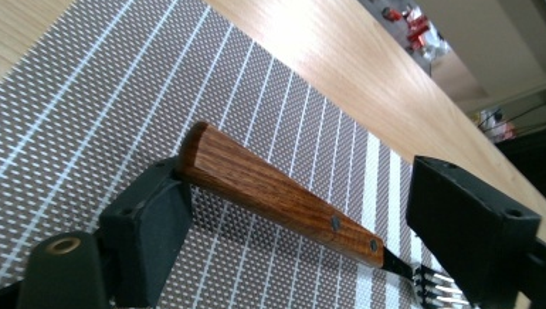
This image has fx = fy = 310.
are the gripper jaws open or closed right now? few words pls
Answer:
Open, one on each side
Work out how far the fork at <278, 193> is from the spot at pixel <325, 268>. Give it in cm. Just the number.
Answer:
6.8
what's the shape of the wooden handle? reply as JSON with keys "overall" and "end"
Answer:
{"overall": "long and narrow, flaring wider toward the free end", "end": "blunt, with rounded corners"}
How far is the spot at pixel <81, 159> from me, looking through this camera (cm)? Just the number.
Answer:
9.3
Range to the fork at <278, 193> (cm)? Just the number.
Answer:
8.6
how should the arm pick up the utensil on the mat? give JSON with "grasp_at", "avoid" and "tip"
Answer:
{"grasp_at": "middle of the handle", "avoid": "the metal tines", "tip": "line the jaws up across the handle's narrow width and close gently so it doesn't twist"}
